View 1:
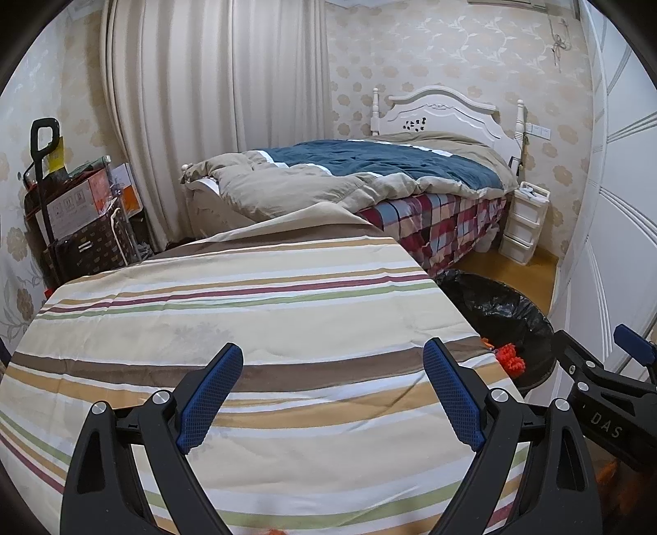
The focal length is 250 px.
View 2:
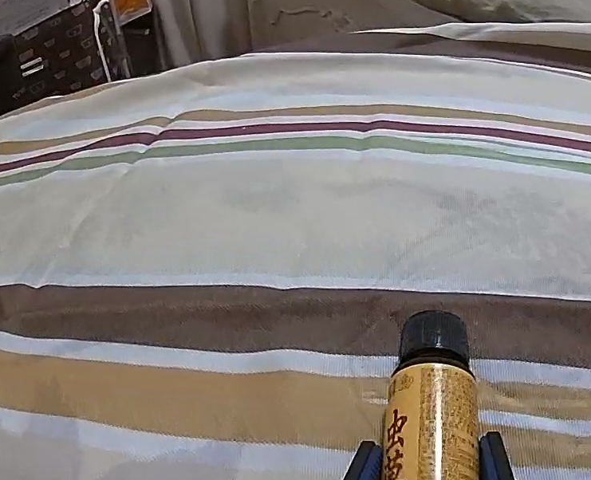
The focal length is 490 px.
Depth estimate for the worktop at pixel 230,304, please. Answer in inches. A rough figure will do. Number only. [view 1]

12

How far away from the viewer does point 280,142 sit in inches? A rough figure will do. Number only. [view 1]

80

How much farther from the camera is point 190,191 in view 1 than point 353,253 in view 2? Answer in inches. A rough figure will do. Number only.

49

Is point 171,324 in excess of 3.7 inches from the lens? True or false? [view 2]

true

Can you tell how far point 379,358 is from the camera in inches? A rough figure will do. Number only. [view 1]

9

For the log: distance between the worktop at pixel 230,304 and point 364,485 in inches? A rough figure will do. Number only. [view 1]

10

